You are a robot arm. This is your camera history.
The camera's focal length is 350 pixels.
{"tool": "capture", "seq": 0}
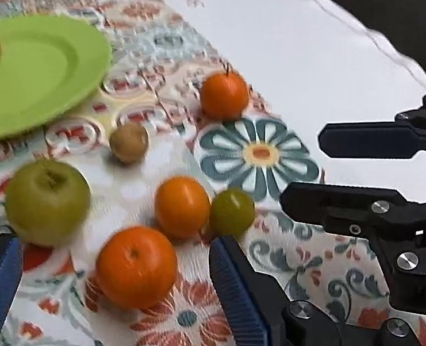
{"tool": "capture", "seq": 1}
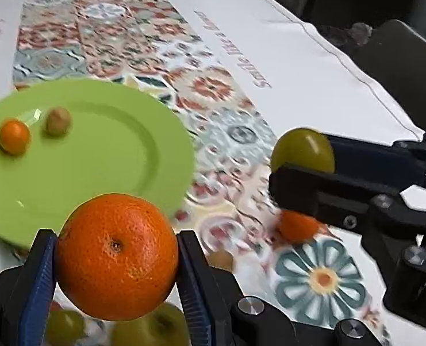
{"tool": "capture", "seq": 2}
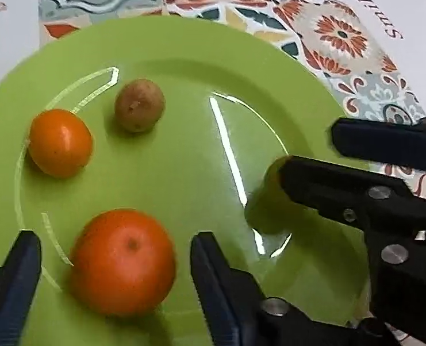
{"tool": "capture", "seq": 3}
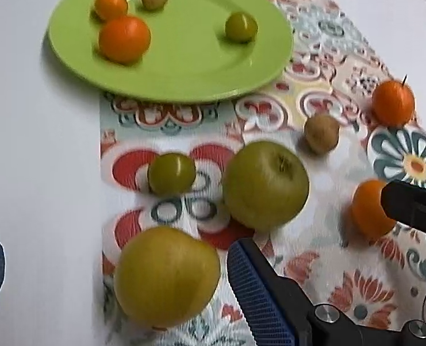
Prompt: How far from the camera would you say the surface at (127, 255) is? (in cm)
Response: 15.0

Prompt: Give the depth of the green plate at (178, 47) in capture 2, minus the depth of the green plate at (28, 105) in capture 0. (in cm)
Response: -4.7

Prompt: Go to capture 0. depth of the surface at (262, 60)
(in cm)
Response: 36.4

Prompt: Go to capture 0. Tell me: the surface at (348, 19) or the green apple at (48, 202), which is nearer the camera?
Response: green apple at (48, 202)

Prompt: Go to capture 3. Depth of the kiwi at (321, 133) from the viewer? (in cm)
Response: 23.6

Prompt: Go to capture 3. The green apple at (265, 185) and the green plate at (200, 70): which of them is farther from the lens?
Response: green plate

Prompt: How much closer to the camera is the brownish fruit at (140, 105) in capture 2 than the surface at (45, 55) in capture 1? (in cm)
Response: 25.8

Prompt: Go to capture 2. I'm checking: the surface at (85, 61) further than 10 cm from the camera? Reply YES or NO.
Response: YES

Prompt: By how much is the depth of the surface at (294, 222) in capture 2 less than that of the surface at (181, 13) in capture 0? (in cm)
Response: 24.5

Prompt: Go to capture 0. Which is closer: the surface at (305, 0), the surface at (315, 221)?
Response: surface at (315, 221)

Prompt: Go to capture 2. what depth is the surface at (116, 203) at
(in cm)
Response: 16.7

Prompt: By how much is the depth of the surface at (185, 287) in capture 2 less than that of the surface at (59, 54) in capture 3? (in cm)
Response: 8.7

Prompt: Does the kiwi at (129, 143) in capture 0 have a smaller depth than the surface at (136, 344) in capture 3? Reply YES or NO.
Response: NO

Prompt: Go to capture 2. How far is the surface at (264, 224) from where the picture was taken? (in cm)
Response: 17.8

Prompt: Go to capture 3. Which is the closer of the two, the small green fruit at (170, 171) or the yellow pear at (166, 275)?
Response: yellow pear

